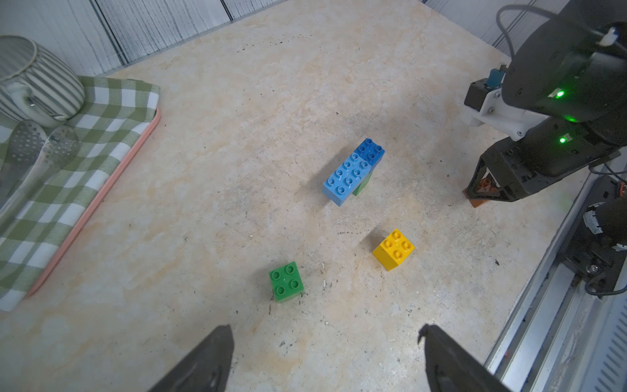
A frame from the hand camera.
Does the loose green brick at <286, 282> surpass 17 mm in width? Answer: Yes
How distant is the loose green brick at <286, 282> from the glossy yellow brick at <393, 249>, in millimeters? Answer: 131
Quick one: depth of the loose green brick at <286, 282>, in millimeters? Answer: 238
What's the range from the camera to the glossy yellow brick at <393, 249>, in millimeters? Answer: 263
